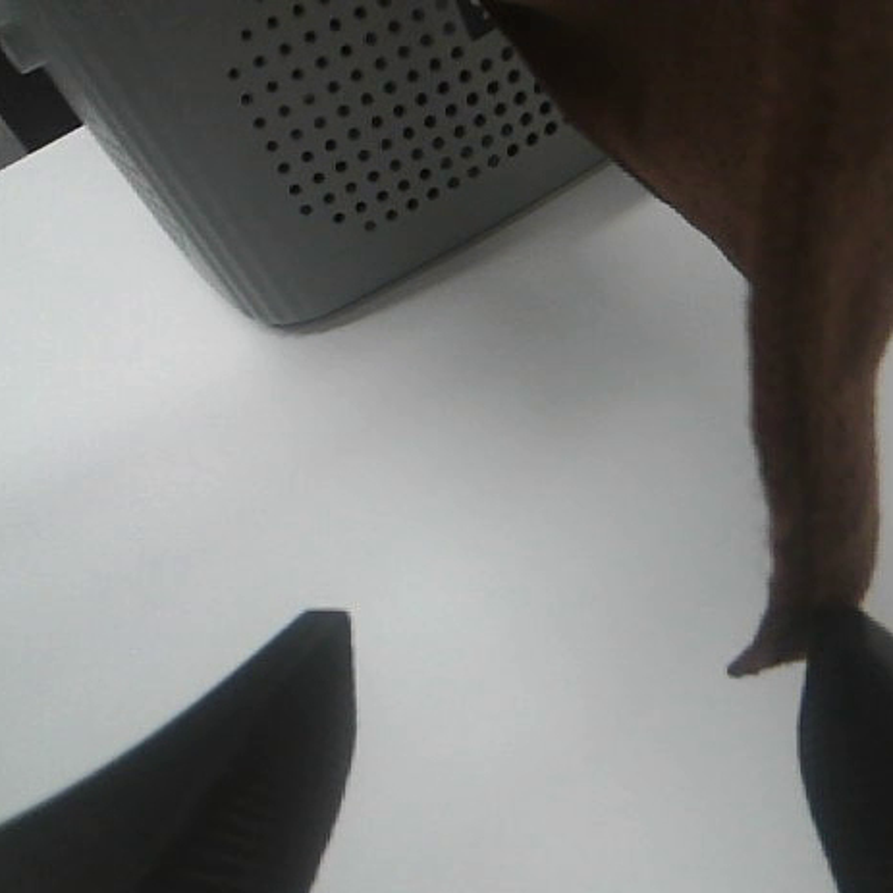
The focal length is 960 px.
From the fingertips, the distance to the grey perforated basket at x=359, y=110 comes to 23 centimetres.
